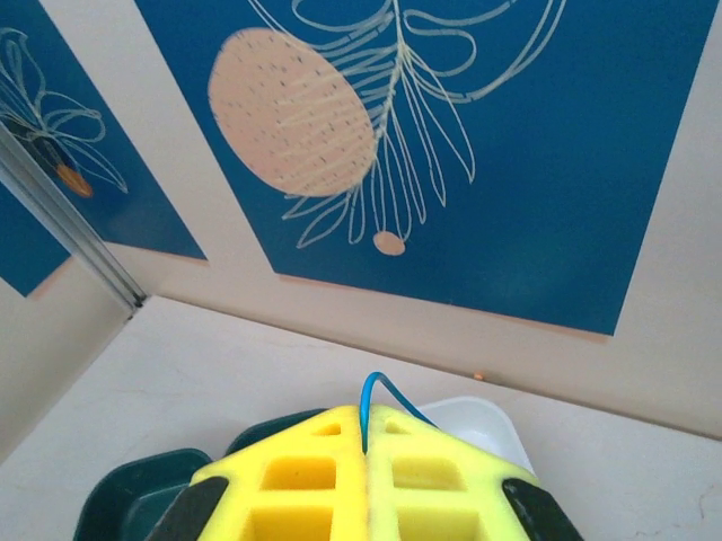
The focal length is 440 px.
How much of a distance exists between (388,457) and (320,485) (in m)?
0.014

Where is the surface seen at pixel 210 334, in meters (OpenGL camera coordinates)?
(-0.248, -0.106, -0.740)

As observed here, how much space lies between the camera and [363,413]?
0.086m

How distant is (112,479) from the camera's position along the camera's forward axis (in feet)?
1.733

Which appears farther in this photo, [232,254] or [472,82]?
[232,254]

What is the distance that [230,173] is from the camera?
49.7 cm

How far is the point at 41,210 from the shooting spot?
0.704 metres

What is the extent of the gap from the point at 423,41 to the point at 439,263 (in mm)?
224

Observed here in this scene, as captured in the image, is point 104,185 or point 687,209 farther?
point 104,185

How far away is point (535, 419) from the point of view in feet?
1.732

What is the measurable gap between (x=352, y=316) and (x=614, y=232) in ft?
1.149

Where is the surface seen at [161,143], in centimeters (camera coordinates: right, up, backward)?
(-22.7, 14.6, -50.7)

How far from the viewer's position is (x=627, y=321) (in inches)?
16.38

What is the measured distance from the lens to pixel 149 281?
2.695ft

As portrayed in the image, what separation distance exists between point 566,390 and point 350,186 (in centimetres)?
36.2

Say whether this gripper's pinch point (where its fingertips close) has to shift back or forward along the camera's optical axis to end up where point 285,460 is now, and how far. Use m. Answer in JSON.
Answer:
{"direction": "back", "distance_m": 0.023}

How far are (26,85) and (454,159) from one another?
0.522m

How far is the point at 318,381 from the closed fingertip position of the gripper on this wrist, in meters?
0.553

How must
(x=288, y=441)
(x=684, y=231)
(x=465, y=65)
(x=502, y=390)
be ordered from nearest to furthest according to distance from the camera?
(x=288, y=441)
(x=465, y=65)
(x=684, y=231)
(x=502, y=390)

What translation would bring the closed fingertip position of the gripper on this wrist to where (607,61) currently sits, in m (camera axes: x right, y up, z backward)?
(0.151, 0.162, -0.175)

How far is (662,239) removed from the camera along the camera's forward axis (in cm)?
34.0

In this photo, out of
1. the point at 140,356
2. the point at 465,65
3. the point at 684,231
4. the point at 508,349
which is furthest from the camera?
the point at 140,356

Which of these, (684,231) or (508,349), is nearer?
(684,231)

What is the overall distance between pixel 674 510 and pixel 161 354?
2.335 feet

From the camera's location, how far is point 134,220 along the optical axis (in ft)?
2.203

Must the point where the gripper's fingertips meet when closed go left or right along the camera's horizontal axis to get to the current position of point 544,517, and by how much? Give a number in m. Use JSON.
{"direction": "right", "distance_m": 0.022}

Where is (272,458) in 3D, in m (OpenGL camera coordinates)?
(-0.014, -0.030, -0.070)
